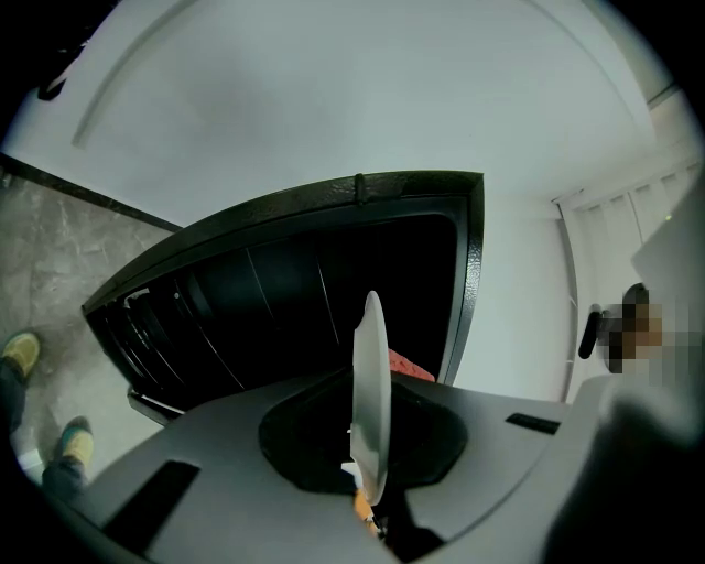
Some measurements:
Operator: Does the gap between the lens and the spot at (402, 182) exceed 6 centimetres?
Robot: Yes
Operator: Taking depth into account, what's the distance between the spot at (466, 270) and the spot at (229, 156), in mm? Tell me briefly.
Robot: Measured point to point, the spot at (466, 270) and the spot at (229, 156) are 640 millimetres apart.
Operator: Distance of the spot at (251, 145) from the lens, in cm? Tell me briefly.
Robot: Looking through the camera, the spot at (251, 145) is about 35.0 centimetres away.
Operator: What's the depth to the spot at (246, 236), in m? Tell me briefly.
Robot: Seen from the camera, the spot at (246, 236) lies at a depth of 0.121 metres.
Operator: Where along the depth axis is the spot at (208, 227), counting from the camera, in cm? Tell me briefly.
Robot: The spot at (208, 227) appears at a camera distance of 11.3 centimetres.
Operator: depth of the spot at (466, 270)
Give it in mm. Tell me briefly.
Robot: Along the camera's viewing axis, the spot at (466, 270) is 140 millimetres out.
